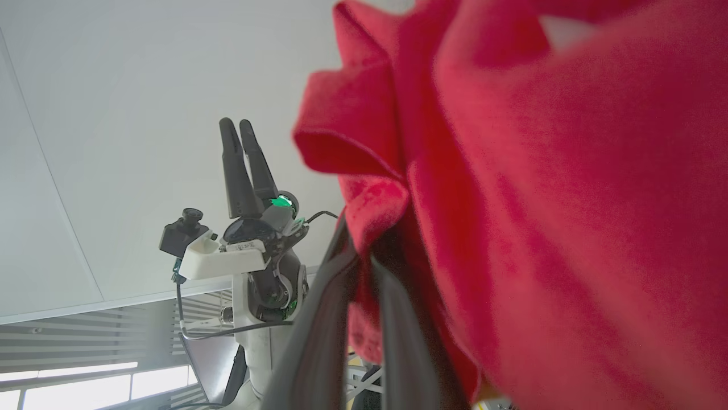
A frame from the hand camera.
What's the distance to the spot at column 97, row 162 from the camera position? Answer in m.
0.644 m.

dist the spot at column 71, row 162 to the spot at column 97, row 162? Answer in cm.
5.3 cm.

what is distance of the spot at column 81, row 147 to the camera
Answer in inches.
24.5 in.

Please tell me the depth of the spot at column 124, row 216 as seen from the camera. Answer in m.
0.695 m.

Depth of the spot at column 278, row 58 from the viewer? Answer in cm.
67.7 cm.

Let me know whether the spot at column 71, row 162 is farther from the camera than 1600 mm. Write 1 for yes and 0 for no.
0

